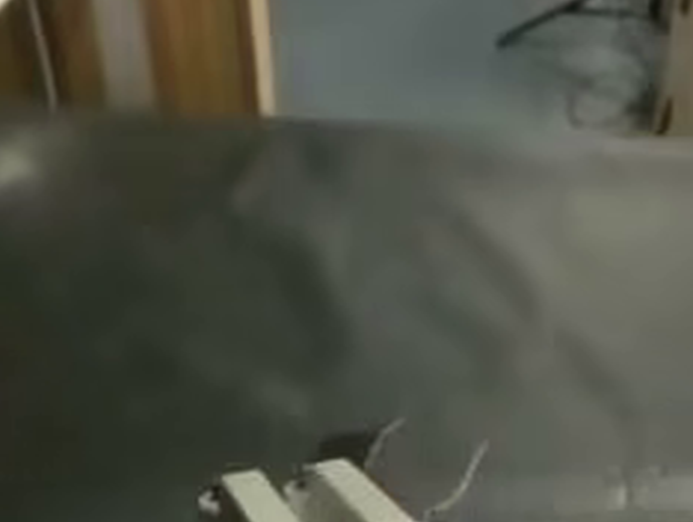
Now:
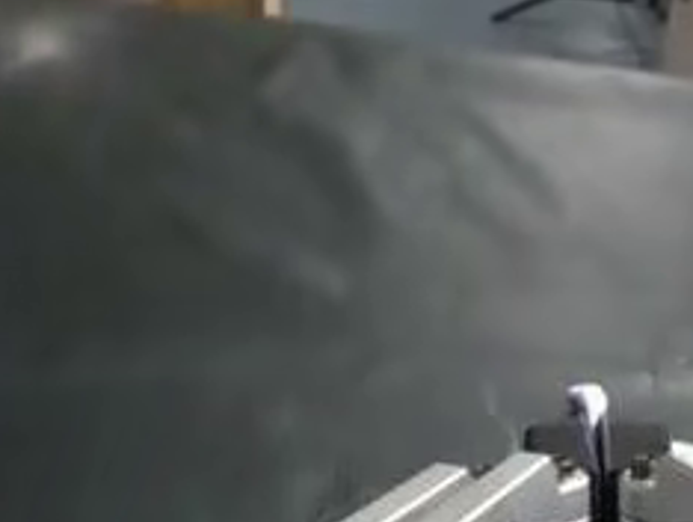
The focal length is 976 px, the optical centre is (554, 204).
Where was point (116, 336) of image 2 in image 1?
[82, 489]
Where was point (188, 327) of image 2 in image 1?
[154, 473]
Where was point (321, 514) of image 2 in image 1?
out of view
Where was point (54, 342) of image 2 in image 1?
[19, 502]
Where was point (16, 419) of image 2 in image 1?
out of view
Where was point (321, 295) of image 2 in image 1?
[290, 424]
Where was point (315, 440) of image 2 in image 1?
out of view
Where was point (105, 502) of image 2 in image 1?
out of view
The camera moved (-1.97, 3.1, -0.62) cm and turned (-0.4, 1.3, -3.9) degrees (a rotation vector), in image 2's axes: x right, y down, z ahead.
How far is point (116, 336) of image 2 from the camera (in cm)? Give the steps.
Match in image 1: (82, 489)
Lens distortion: small
With the camera's turn undone = (82, 489) rotated by (0.4, -1.3, 3.9) degrees = (37, 451)
Parallax in y = 451 - 336 = 115 px
Pixels from centre = 451 - 204 = 247 px
Depth = (focal length * move down - pixels from centre * move ahead) / parallax = (976 * 3.1 - 247 * (-0.62)) / 115 = (3025.6 - (-153.14)) / 115 = 3178.74 / 115 = 27.6 cm
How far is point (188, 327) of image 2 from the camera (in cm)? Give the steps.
Match in image 1: (154, 473)
Lens distortion: small
With the camera's turn undone = (154, 473) rotated by (0.4, -1.3, 3.9) degrees = (111, 440)
Parallax in y = 440 - 327 = 113 px
Pixels from centre = 440 - 204 = 236 px
Depth = (focal length * move down - pixels from centre * move ahead) / parallax = (976 * 3.1 - 236 * (-0.62)) / 113 = (3025.6 - (-146.32)) / 113 = 3171.92 / 113 = 28.1 cm
